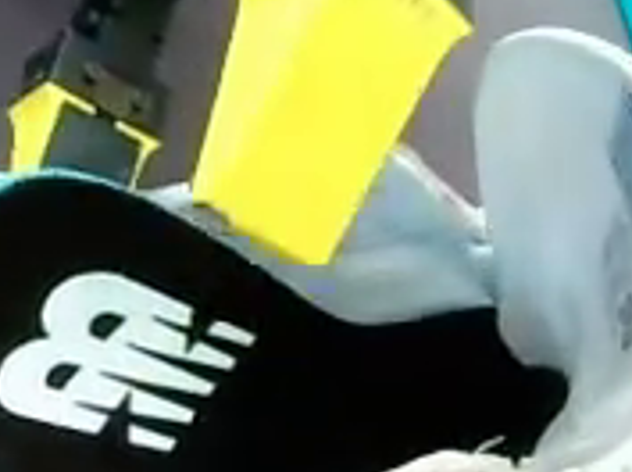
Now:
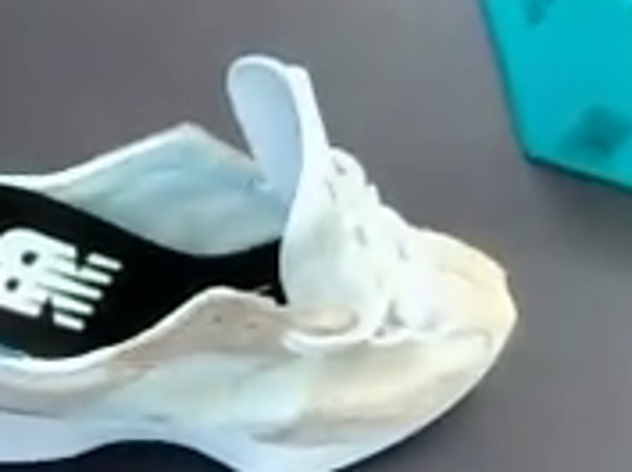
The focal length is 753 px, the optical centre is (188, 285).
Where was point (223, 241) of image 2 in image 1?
[377, 306]
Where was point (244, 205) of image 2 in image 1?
[419, 265]
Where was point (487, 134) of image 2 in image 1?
out of view
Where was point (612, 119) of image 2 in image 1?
out of view
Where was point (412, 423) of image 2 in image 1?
out of view
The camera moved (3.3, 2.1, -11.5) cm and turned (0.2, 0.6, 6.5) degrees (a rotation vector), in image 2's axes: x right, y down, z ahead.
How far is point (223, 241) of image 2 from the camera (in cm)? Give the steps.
Same point in image 1: (377, 306)
Lens distortion: small
Without the rotation = (377, 306) rotated by (-0.2, -0.6, -6.5) degrees = (370, 288)
Shift in x = 370 − 223 = 147 px
Pixels from centre = 370 − 188 = 182 px
Depth = (focal length × move right − pixels from centre × move ahead) / shift = (753 × 3.3 − 182 × (-11.5)) / 147 = (2484.9 − (-2093)) / 147 = 4577.9 / 147 = 31.1 cm
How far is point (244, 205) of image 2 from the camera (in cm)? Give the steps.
Same point in image 1: (419, 265)
Lens distortion: too large to triangulate
Depth by eye ≈ 29.0 cm
